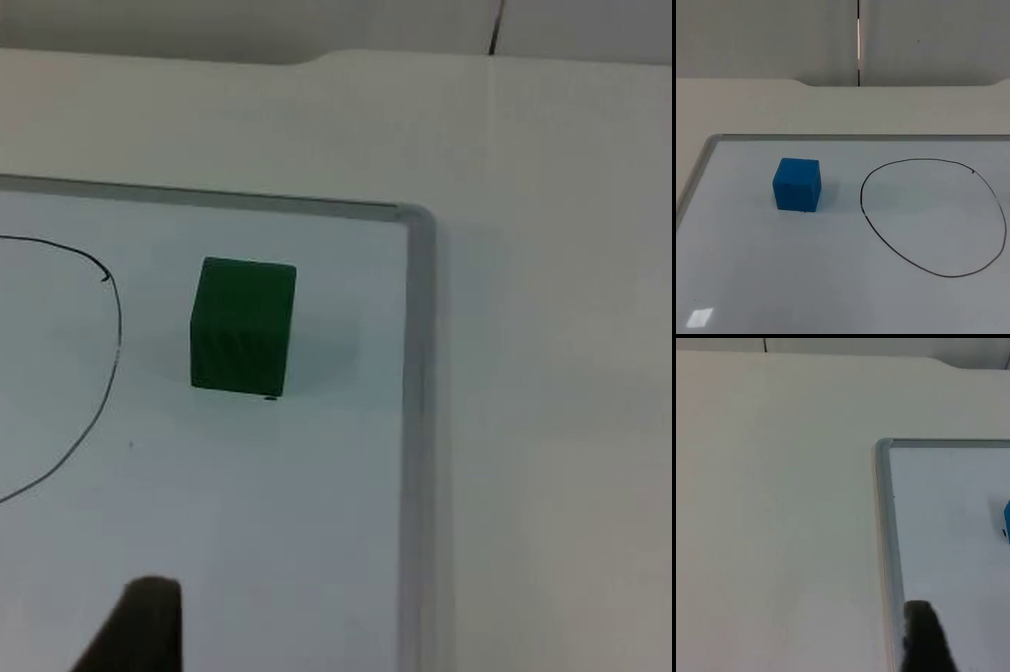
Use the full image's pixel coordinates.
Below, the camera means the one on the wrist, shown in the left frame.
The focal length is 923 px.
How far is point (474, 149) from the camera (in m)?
0.63
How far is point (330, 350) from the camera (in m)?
0.51
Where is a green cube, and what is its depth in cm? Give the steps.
Pixel: (243, 324)
Opposite edges: (233, 390), (247, 261)
Span in the image = √((247 - 233)² + (390 - 261)²) = 130 px
True span ≈ 6.8 cm
Depth = focal length × true span / span in the image = 923 × 6.8 / 130 = 48.3 cm
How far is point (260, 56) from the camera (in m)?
0.75
